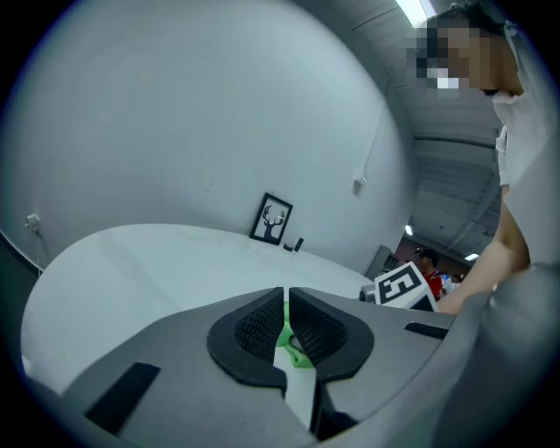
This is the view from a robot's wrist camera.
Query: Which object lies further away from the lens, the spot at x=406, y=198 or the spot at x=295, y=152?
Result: spot at x=406, y=198
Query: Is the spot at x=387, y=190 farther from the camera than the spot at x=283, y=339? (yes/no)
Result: yes
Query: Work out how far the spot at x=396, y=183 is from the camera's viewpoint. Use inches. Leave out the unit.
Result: 45.5
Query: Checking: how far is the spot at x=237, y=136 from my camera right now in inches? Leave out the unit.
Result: 16.8
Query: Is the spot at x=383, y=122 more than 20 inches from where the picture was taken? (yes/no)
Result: yes
